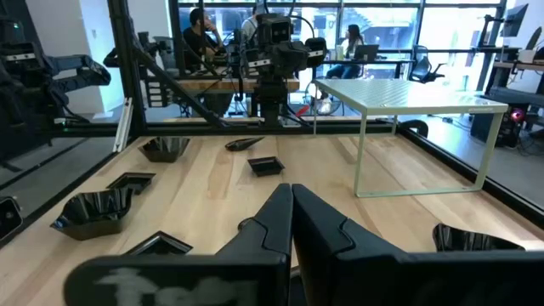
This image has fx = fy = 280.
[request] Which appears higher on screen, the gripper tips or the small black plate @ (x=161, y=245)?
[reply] the gripper tips
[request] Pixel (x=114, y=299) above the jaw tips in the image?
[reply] no
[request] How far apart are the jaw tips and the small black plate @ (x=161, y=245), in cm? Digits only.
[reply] 29.8
